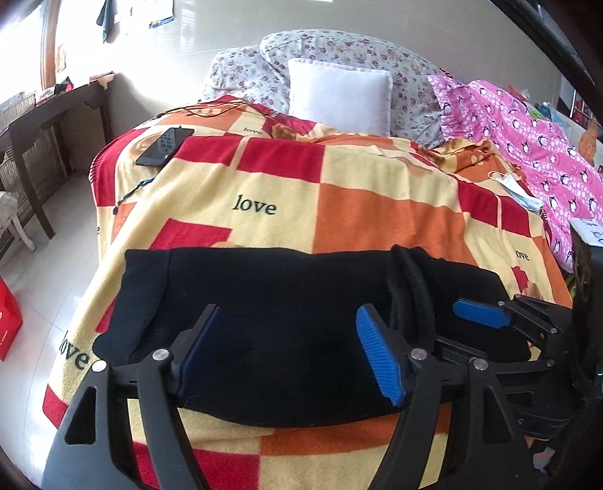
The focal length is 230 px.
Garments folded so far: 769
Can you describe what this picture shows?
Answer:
Dark gripper jaws with blue pads reach over a black piece of clothing laid on a bed with a red, orange and cream patterned cover, with pillows and a dark desk behind.
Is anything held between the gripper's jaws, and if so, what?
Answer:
Nothing is clearly held
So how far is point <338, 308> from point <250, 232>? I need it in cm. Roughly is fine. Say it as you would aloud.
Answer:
thirteen centimetres
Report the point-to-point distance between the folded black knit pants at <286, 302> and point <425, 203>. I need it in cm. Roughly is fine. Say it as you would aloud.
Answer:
twenty-six centimetres
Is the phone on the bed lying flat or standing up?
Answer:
The phone is lying flat on the bed.
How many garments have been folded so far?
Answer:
So far, 769 garments have been folded.
